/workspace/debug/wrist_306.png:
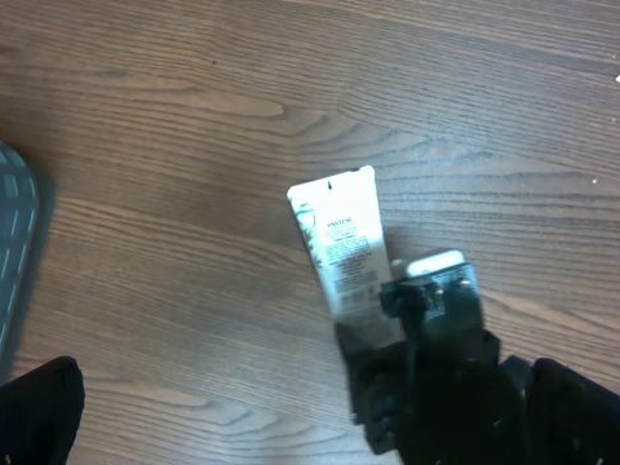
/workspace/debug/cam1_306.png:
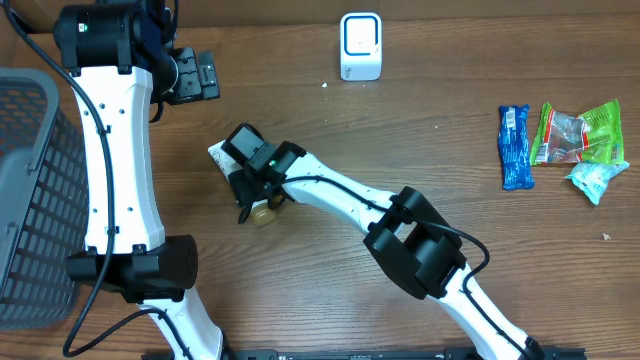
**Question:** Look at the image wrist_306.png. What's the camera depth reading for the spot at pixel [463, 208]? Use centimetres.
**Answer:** roughly 37.5cm

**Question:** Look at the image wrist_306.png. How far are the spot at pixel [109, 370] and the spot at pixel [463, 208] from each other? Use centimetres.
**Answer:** roughly 37.0cm

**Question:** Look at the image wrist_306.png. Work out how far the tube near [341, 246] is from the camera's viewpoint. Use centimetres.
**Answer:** roughly 37.4cm

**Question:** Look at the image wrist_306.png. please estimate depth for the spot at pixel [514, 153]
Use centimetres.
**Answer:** roughly 36.9cm

